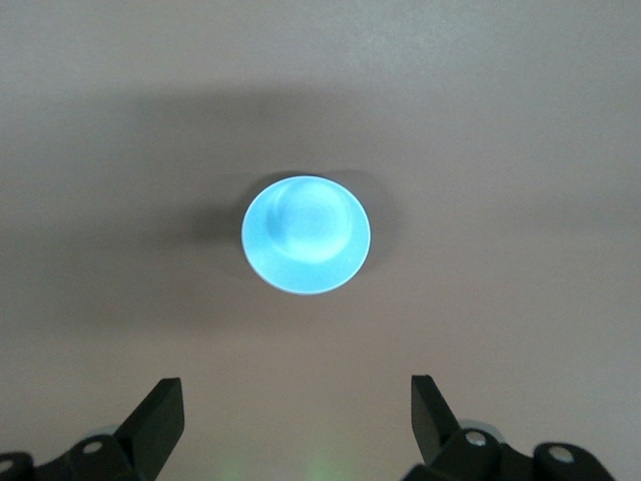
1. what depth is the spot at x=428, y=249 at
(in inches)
~16.2 inches
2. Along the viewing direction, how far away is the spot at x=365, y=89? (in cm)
~34.9 centimeters
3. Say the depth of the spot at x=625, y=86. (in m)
~0.345 meters
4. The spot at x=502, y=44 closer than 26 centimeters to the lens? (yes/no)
no
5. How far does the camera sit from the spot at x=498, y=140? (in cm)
~36.6 centimeters
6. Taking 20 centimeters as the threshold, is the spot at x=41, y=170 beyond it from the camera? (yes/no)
yes
